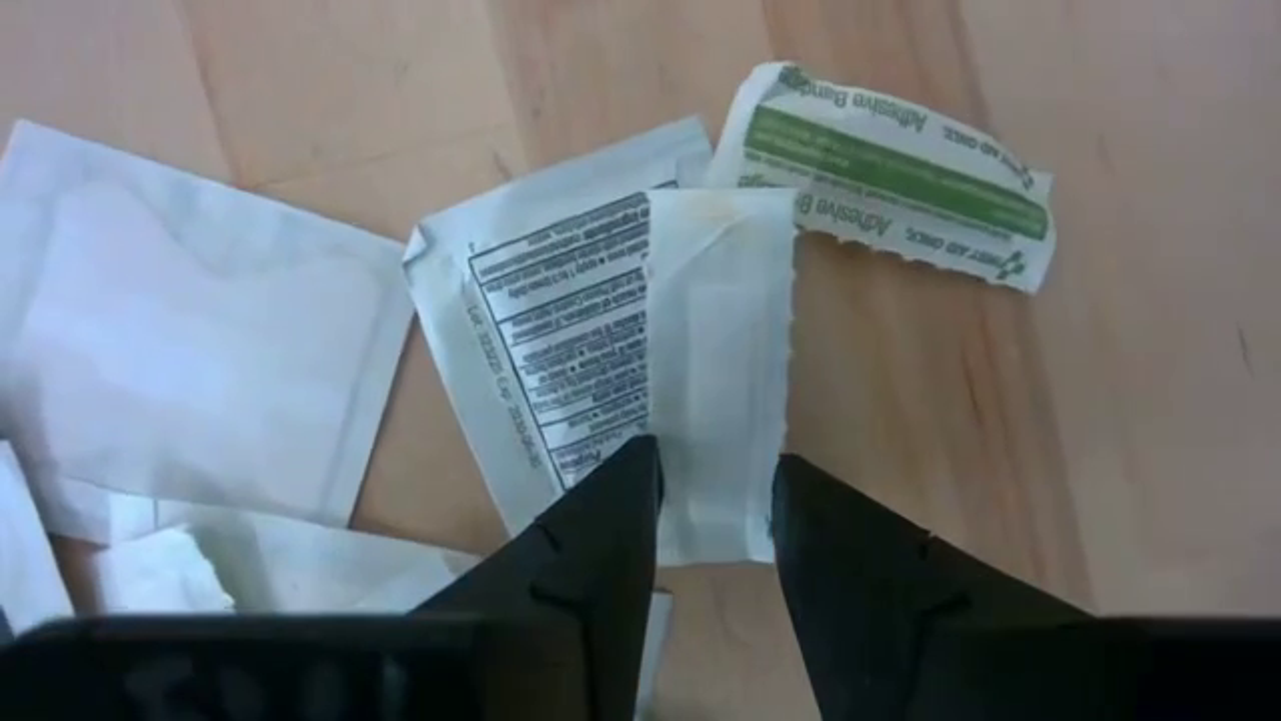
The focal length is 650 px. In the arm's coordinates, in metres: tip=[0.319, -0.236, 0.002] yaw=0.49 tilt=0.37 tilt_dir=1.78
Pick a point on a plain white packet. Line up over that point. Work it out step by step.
Plain white packet: at (717, 303)
Spot straight below the gripper: (706, 479)
Offset right in the picture ≈ -0.002 m
Offset up in the picture ≈ 0.028 m
Picture right, in the arm's axes = (cos(yaw), sin(yaw)) = (cos(0.49), sin(0.49)) = (0.882, 0.471)
Picture up, in the arm's axes = (-sin(yaw), cos(yaw)) = (-0.471, 0.882)
Move = offset right × picture right + offset up × picture up = -0.002 × (0.882, 0.471) + 0.028 × (-0.471, 0.882) = (-0.015, 0.024) m
New position = tip + move = (0.319, -0.236) + (-0.015, 0.024) = (0.304, -0.212) m
Length of the move = √((-0.015)² + 0.024²) = 0.028 m
Lined up before moving (within 0.02 m)? 0.028 ≥ 0.02, so no
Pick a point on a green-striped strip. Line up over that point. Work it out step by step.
Green-striped strip: at (785, 137)
Spot straight below the gripper: (706, 479)
Offset right in the picture ≈ 0.008 m
Offset up in the picture ≈ 0.051 m
Picture right, in the arm's axes = (cos(yaw), sin(yaw)) = (cos(0.49), sin(0.49)) = (0.882, 0.471)
Picture up, in the arm's axes = (-sin(yaw), cos(yaw)) = (-0.471, 0.882)
Move = offset right × picture right + offset up × picture up = 0.008 × (0.882, 0.471) + 0.051 × (-0.471, 0.882) = (-0.017, 0.049) m
New position = tip + move = (0.319, -0.236) + (-0.017, 0.049) = (0.302, -0.187) m
Length of the move = √((-0.017)² + 0.049²) = 0.052 m
Lined up before moving (within 0.02 m)? 0.052 ≥ 0.02, so no
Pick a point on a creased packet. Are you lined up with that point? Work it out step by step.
Creased packet: at (913, 187)
Spot straight below the gripper: (706, 479)
Offset right in the picture ≈ 0.027 m
Offset up in the picture ≈ 0.044 m
Picture right, in the arm's axes = (cos(yaw), sin(yaw)) = (cos(0.49), sin(0.49)) = (0.882, 0.471)
Picture up, in the arm's axes = (-sin(yaw), cos(yaw)) = (-0.471, 0.882)
Move = offset right × picture right + offset up × picture up = 0.027 × (0.882, 0.471) + 0.044 × (-0.471, 0.882) = (0.003, 0.052) m
New position = tip + move = (0.319, -0.236) + (0.003, 0.052) = (0.322, -0.184) m
Length of the move = √(0.003² + 0.052²) = 0.052 m
Lined up (within 0.02 m)? 0.052 ≥ 0.02, so no
